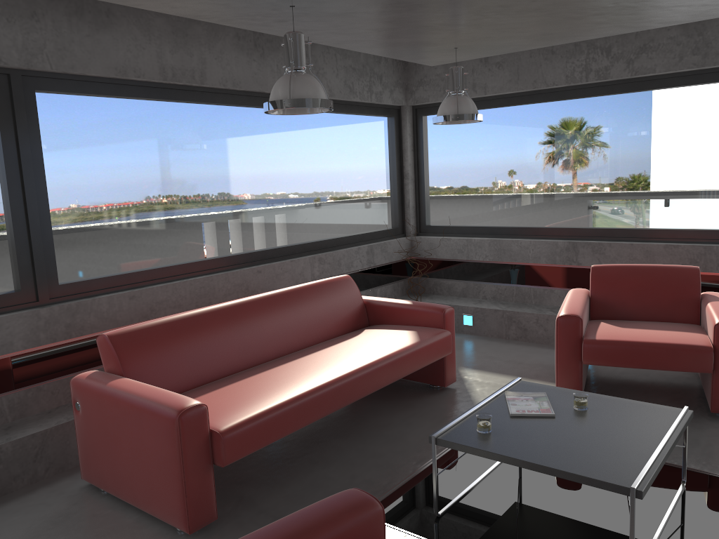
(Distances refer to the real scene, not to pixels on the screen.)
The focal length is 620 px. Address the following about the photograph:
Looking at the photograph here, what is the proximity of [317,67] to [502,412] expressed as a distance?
3.85 meters

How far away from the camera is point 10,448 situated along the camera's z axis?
11.7 ft

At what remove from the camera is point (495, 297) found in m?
6.72

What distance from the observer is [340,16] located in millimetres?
3672

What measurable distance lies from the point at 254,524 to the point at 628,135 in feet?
15.7

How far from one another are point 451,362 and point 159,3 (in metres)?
3.20

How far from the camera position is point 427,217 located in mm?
7295

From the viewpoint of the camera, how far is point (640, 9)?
385cm

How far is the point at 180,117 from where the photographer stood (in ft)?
16.0

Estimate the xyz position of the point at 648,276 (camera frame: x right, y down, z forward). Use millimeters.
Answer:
(2280, 53, 4914)

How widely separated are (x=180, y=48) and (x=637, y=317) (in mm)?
4079

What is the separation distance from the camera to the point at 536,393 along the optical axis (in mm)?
3545

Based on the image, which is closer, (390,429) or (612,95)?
(390,429)

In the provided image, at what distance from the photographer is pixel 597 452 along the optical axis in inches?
111

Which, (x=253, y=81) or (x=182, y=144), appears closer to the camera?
(x=182, y=144)

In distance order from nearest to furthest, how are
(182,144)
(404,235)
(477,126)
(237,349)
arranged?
(237,349) → (182,144) → (477,126) → (404,235)

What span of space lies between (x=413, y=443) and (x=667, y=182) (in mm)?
3550

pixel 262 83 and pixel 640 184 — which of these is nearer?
pixel 262 83

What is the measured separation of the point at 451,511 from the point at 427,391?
1.74 metres

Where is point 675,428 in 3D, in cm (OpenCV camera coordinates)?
(152, 77, 301)

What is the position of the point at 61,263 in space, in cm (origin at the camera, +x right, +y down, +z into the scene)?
(-202, -4, 421)

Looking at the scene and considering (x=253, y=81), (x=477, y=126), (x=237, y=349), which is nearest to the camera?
(x=237, y=349)

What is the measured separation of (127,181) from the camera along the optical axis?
4557mm
